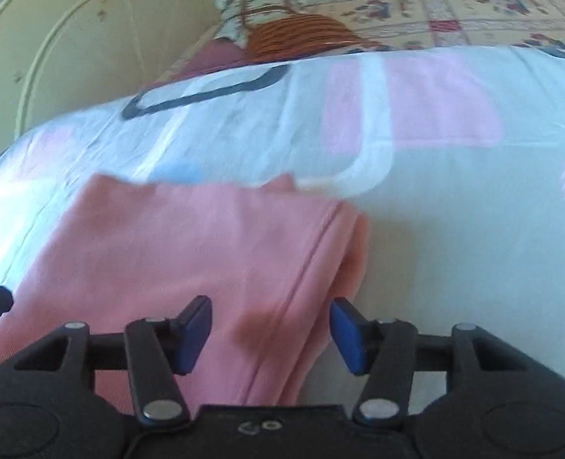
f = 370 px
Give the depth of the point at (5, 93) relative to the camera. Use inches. 29.5
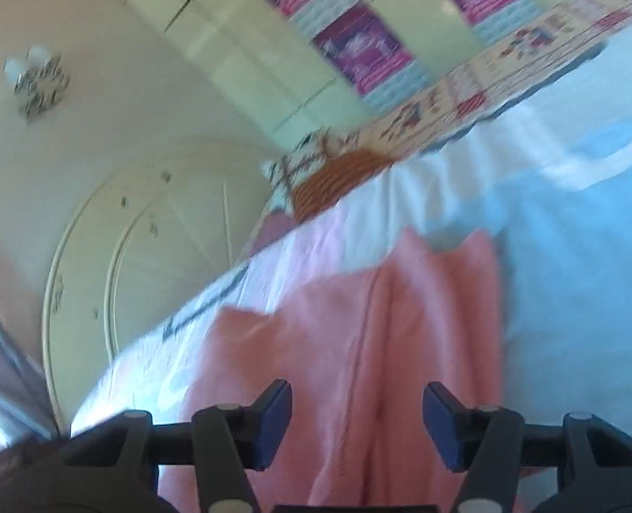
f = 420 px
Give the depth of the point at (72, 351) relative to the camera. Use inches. 43.9
